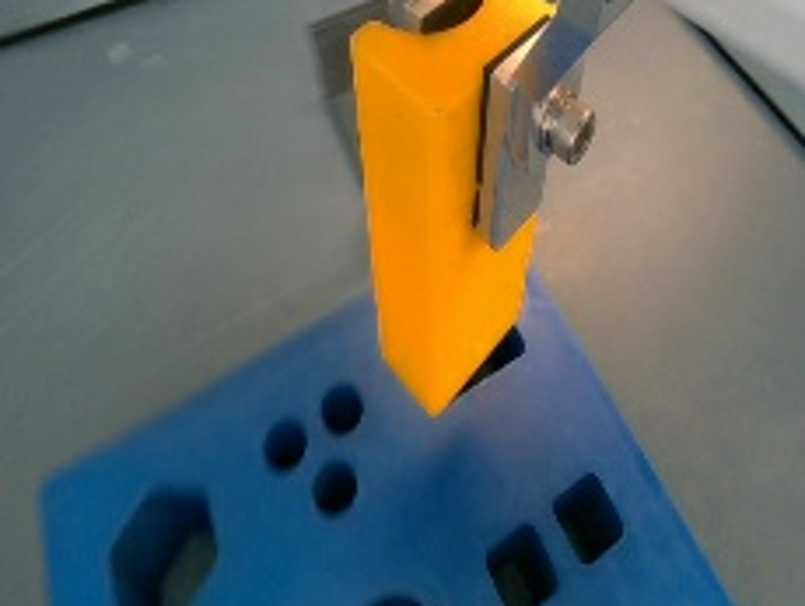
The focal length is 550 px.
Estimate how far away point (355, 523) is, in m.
0.221
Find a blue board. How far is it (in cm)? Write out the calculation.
Pixel: (222, 565)
Endpoints: (47, 509), (673, 509)
Size in the image = 673 − 47 = 626 px
Physical size ≈ 25.6 cm
Distance = focal length × physical size ÷ size in the image = 550 × 25.6 ÷ 626 = 22.5 cm
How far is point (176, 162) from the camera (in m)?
0.367
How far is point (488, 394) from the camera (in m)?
0.246
